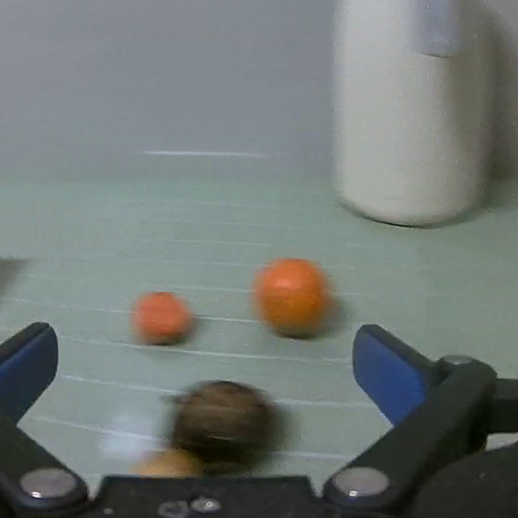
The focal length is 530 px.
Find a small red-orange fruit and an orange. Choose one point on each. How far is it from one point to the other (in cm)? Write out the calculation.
Small red-orange fruit: pixel (161, 317), depth ≈ 29.2 cm
Orange: pixel (289, 296), depth ≈ 27.4 cm
Gap in the image plane ≈ 7.0 cm
Depth gap = 29.2 - 27.4 = 1.8 cm
Total distance = √(gap in the image plane² + depth gap²) = √(7.0² + 1.8²) = 7.2 cm
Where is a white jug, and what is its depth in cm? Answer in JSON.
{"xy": [409, 65], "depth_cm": 35.2}
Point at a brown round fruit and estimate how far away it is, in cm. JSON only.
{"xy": [224, 424], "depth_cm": 20.0}
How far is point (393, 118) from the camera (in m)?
0.375
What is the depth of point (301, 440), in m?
0.219
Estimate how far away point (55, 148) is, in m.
0.619
